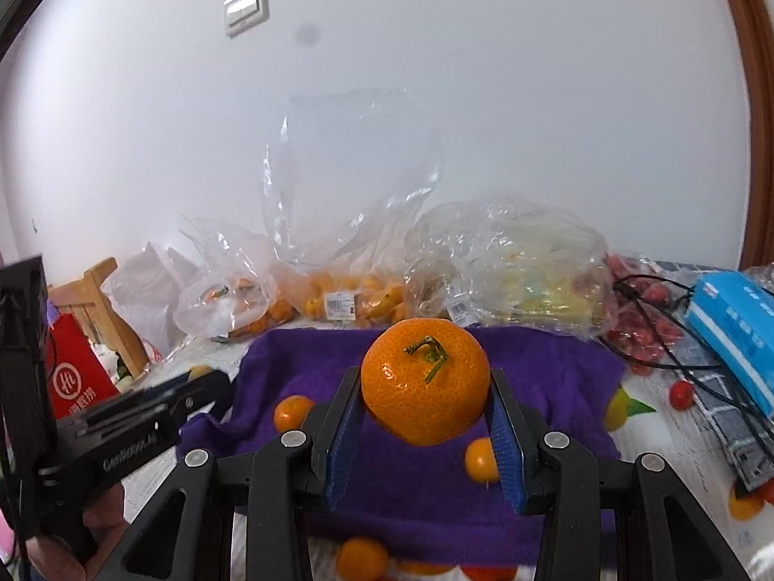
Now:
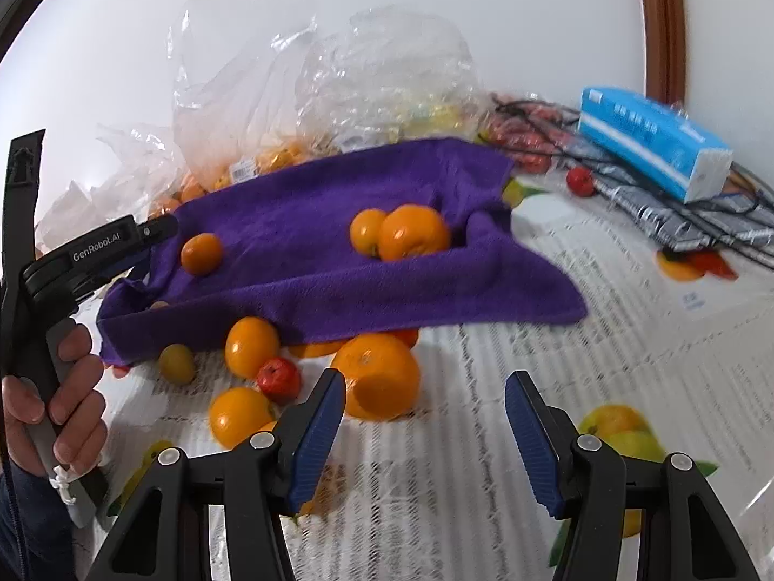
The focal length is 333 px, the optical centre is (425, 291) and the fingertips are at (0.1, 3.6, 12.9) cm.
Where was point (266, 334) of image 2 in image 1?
[375, 552]
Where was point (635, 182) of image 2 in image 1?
[730, 396]
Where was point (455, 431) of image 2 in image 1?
out of view
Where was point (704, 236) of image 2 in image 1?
out of view
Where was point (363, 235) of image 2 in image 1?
[479, 463]
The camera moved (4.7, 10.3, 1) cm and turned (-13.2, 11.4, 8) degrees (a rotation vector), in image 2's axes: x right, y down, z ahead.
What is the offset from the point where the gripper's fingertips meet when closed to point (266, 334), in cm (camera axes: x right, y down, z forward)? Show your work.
Match in image 1: (375, 552)
Lens distortion: too large to triangulate
Depth by eye ~ 16.8 cm
Right of the camera ~ -8.7 cm
Down from the camera ~ 2.3 cm
Offset = (right, down, depth) - fingertips = (-8.7, 2.3, 16.8) - (0.1, 3.6, 12.9) = (-8.8, -1.3, 3.9) cm
Would the fingertips close on that exact spot? no
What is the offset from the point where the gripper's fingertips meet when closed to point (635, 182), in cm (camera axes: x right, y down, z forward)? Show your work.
Match in image 1: (730, 396)
Lens distortion: too large to triangulate
Depth by eye ~ 24.6 cm
Right of the camera ~ 19.1 cm
Down from the camera ~ -9.9 cm
Offset = (right, down, depth) - fingertips = (19.1, -9.9, 24.6) - (0.1, 3.6, 12.9) = (19.0, -13.5, 11.7) cm
Would the fingertips close on that exact spot? no
